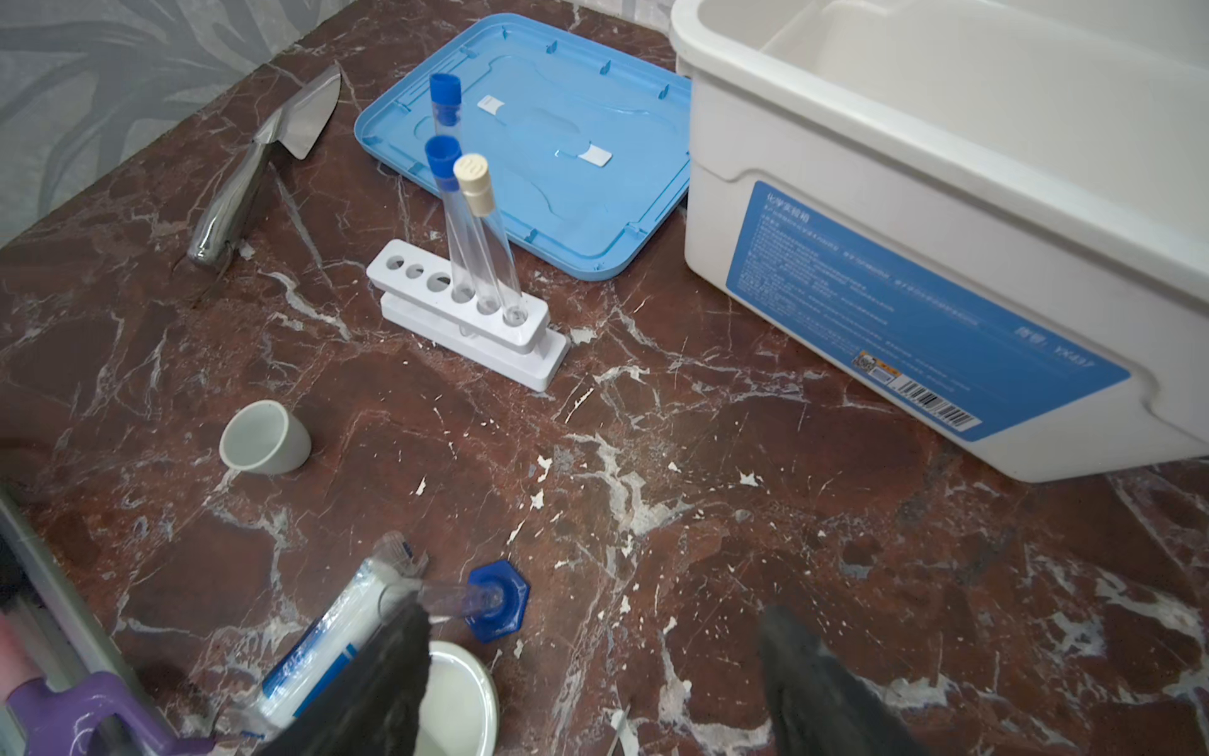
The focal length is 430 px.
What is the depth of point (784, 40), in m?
0.295
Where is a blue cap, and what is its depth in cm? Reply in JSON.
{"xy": [442, 82], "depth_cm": 21.8}
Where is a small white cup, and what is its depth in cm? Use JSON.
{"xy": [266, 439], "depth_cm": 29.4}
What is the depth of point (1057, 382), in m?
0.201
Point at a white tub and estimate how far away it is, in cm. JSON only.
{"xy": [954, 159], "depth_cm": 16.0}
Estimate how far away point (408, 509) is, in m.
0.293
